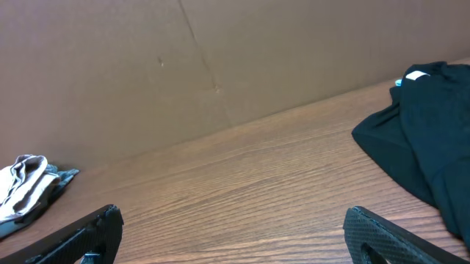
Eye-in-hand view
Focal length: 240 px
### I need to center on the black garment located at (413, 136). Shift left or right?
right

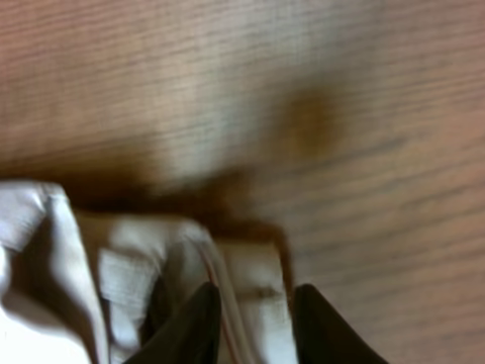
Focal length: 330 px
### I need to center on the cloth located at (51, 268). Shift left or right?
left

